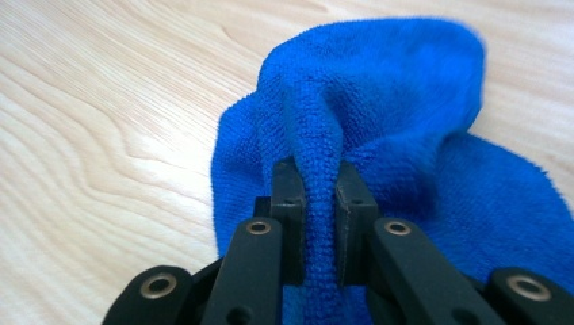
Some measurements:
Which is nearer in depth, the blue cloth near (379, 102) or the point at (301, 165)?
The point at (301, 165), I think.
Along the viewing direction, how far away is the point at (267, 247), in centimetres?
Around 6.2 centimetres.
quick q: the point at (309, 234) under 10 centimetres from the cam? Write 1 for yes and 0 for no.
1
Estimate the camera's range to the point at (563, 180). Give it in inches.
The camera is 5.4 inches from the point at (563, 180).
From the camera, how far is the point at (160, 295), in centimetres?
Around 5.3 centimetres.
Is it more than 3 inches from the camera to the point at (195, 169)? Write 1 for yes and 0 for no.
1
